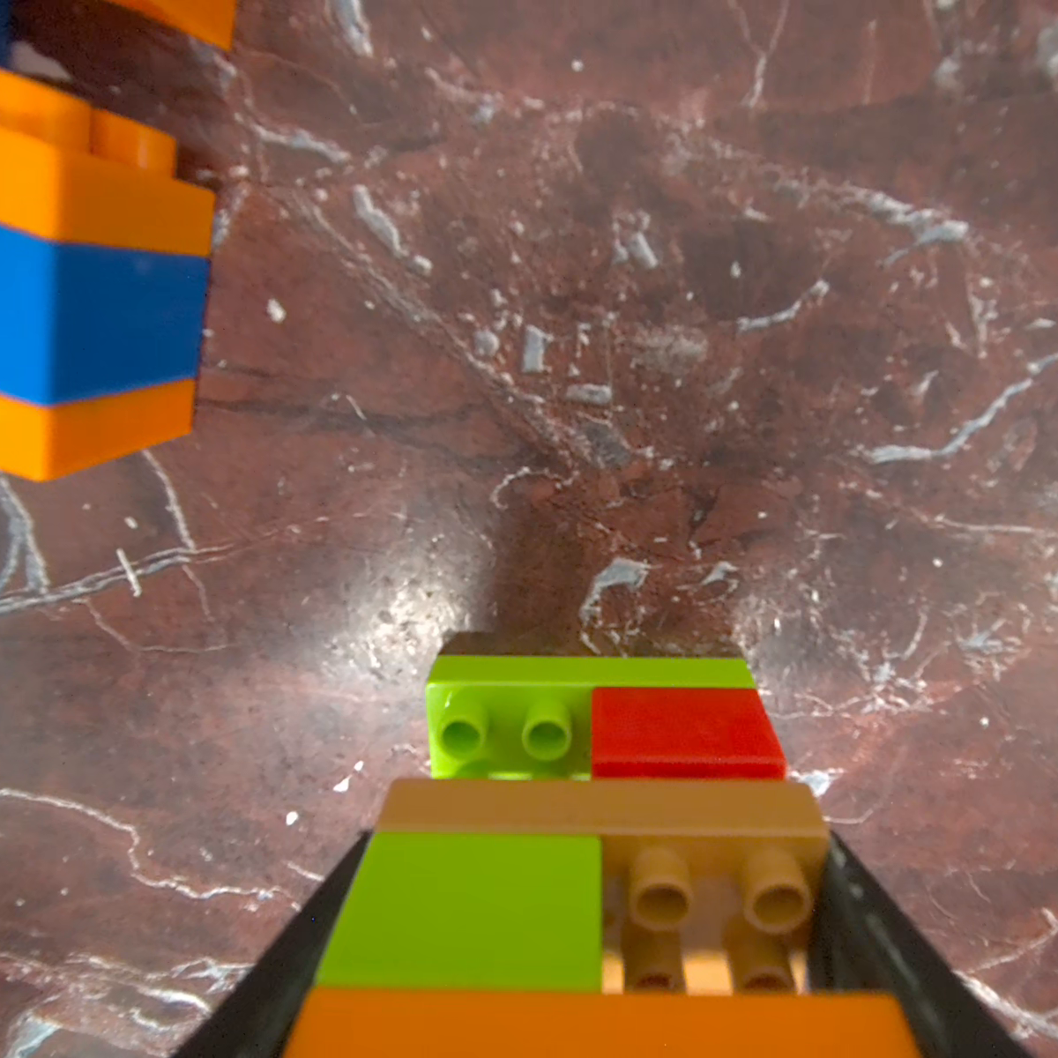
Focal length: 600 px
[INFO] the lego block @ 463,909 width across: 1.8 cm
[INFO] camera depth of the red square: 10.3 cm
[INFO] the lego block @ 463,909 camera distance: 7.2 cm
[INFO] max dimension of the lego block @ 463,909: 3.2 cm
